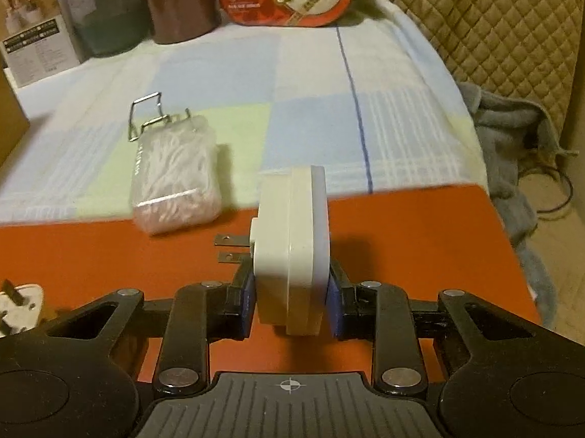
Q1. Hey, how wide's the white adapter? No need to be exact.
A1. Approx. 3 cm

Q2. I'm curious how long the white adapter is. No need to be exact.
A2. Approx. 7 cm

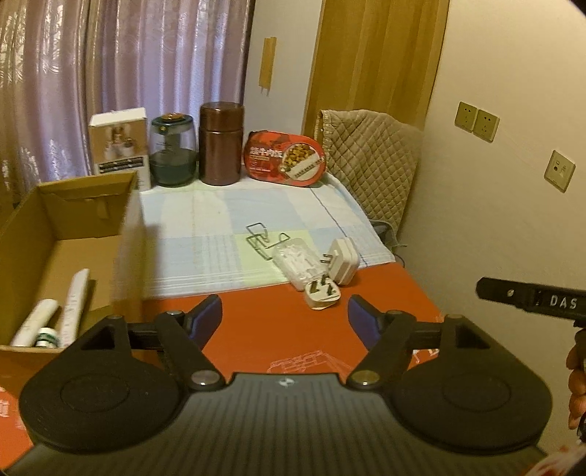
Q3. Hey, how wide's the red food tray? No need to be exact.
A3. Approx. 13 cm

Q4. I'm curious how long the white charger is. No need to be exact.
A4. Approx. 8 cm

